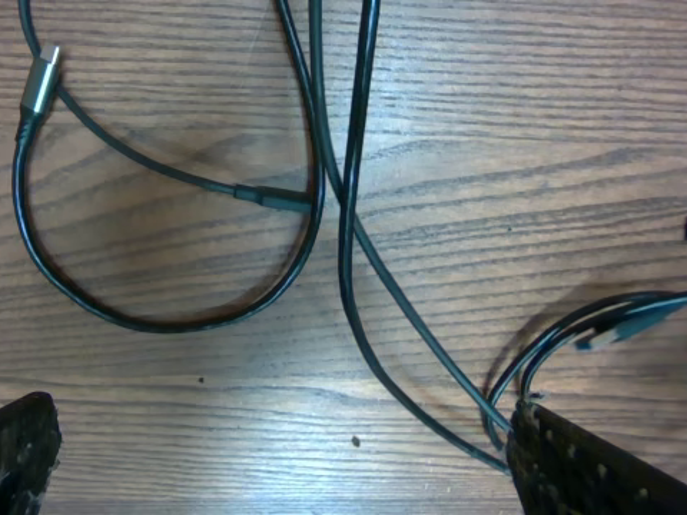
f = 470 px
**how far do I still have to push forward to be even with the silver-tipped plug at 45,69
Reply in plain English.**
Measured along the approach axis, the fingertips are short of the silver-tipped plug at 45,69 by 133 mm.

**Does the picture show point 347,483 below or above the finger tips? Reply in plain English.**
In the picture, point 347,483 is below the finger tips.

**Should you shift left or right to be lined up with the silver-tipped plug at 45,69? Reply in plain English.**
The side of the gripper that the silver-tipped plug at 45,69 is on is the left.

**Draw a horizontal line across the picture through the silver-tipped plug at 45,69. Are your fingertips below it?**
Yes.

